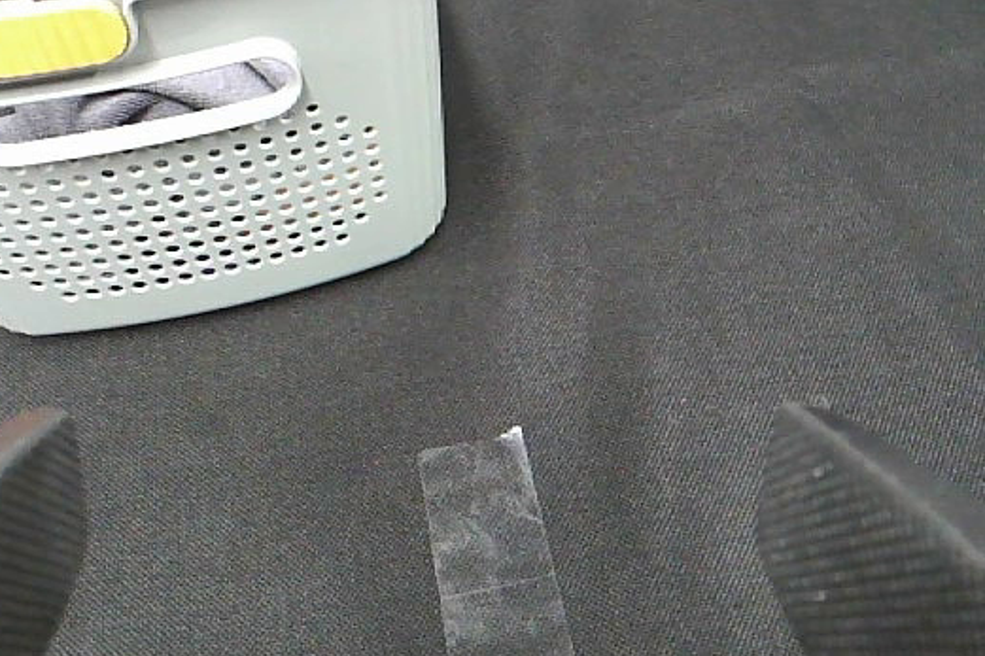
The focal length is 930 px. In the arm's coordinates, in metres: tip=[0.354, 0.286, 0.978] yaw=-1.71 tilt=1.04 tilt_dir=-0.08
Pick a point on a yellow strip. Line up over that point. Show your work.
Yellow strip: pixel (16, 38)
Spot straight below the gripper: below the image
Gap right in the image ≈ -0.132 m
Gap up in the image ≈ 0.181 m
Image right, in the arm's axes = (cos(yaw), sin(yaw)) = (cos(-1.71), sin(-1.71)) = (-0.139, -0.990)
Image up, in the arm's axes = (-sin(yaw), cos(yaw)) = (0.990, -0.139)
Move = gap right · image right + gap up · image up = -0.132 · (-0.139, -0.990) + 0.181 · (0.990, -0.139) = (0.198, 0.106) m
Target = tip + move = (0.354, 0.286) + (0.198, 0.106) = (0.552, 0.392) m
Distance to move = √(0.198² + 0.106²) = 0.225 m
Lined up before the move (within 0.02 m)? 0.225 ≥ 0.02, so no
